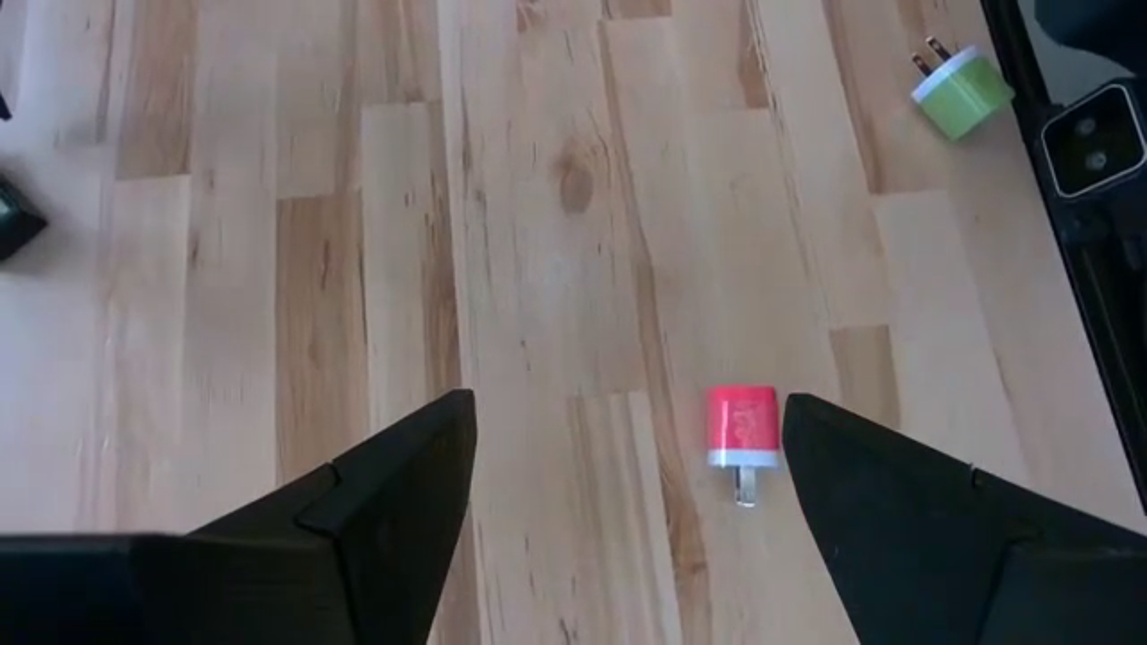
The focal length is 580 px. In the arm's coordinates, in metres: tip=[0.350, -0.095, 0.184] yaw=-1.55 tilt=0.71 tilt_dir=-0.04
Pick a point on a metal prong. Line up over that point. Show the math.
Metal prong: pixel (746, 473)
Spot straight below the gripper: (584, 498)
Error right in the picture ≈ 0.069 m
Error up in the picture ≈ 0.008 m
Picture right, in the arm's axes = (cos(yaw), sin(yaw)) = (cos(-1.55), sin(-1.55)) = (0.021, -1.000)
Picture up, in the arm's axes = (-sin(yaw), cos(yaw)) = (1.000, 0.021)
Move = error right · picture right + error up · picture up = 0.069 · (0.021, -1.000) + 0.008 · (1.000, 0.021) = (0.009, -0.069) m
Target = tip + move = (0.350, -0.095) + (0.009, -0.069) = (0.359, -0.164) m
Distance to move = √(0.009² + (-0.069)²) = 0.070 m
Already lined up (within 0.02 m)? 0.070 ≥ 0.02, so no
